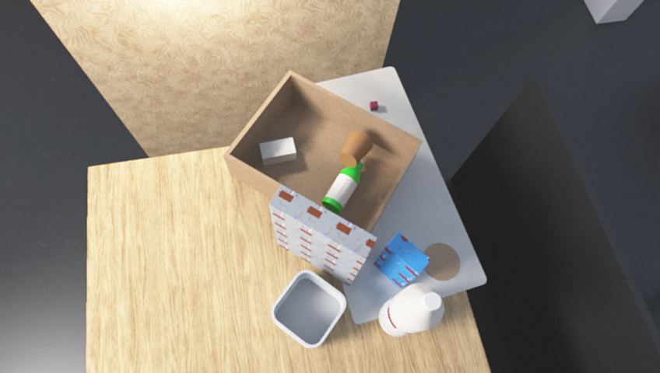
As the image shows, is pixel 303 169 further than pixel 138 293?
Yes

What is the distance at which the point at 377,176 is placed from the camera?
1171 mm

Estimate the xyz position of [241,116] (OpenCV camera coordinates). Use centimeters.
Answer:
(-33.5, -26.4, 162.8)

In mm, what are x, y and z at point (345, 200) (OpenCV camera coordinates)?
(39, 37, 1096)

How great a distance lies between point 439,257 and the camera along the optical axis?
1.09 m

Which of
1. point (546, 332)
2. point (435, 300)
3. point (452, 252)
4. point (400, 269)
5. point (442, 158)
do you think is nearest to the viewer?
point (435, 300)

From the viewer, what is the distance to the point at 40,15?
2056mm

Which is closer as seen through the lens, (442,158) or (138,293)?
(138,293)

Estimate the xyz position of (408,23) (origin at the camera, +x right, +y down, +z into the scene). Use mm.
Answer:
(394, -822, 2165)

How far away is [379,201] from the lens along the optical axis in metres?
1.14

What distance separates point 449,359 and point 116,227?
878 mm

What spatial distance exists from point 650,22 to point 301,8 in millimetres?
2099

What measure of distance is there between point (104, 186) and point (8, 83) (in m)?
1.23

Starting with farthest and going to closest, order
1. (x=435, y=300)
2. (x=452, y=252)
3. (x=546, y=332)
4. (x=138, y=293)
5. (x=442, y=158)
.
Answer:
(x=442, y=158) > (x=546, y=332) > (x=452, y=252) > (x=138, y=293) > (x=435, y=300)

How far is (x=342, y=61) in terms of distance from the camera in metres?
1.44

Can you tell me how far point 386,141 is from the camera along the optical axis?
3.821ft

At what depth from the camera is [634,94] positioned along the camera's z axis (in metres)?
2.08

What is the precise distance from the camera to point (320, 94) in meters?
1.14

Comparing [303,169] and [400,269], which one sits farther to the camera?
[303,169]

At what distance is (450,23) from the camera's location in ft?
7.15

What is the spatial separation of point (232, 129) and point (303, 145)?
0.60m

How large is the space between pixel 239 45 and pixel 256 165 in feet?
1.26

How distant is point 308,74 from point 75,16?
68.9 cm
